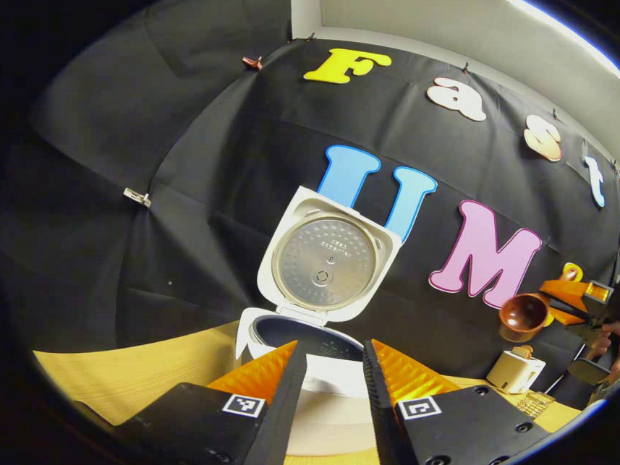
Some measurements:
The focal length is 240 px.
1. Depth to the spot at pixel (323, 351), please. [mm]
Roughly 381 mm from the viewpoint.
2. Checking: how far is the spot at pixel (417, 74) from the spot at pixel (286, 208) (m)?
My estimate is 0.776 m.
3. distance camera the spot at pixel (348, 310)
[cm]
The camera is 43.6 cm from the spot at pixel (348, 310).
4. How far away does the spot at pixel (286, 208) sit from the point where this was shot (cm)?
That's 67.2 cm.
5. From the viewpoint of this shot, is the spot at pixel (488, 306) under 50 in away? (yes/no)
yes
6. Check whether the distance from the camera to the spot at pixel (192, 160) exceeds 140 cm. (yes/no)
no
